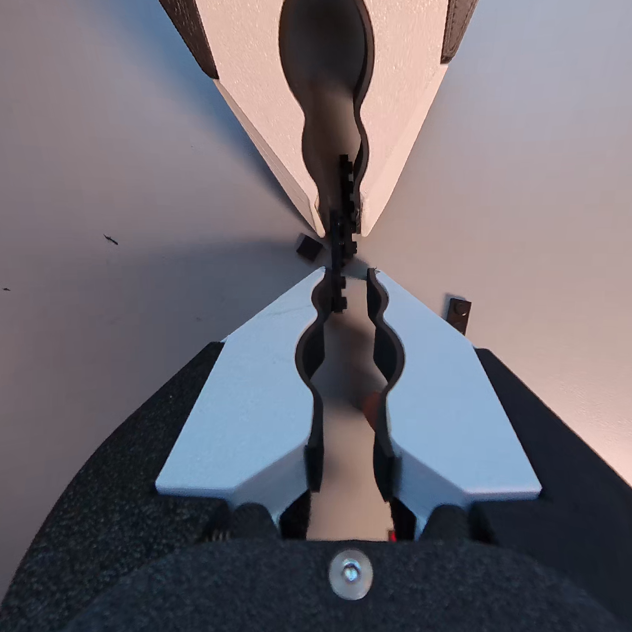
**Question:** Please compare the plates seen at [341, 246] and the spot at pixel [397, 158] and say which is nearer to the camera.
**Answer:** The spot at pixel [397, 158] is closer to the camera.

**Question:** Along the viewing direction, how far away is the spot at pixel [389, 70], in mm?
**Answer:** 101 millimeters.

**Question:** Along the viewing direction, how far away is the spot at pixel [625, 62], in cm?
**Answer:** Approximately 14 centimeters.

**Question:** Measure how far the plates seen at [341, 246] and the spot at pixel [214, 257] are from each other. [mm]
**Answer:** 52 millimeters or so.

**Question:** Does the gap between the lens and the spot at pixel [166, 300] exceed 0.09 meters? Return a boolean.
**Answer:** true

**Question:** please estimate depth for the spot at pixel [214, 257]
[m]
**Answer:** It's 0.16 meters away.

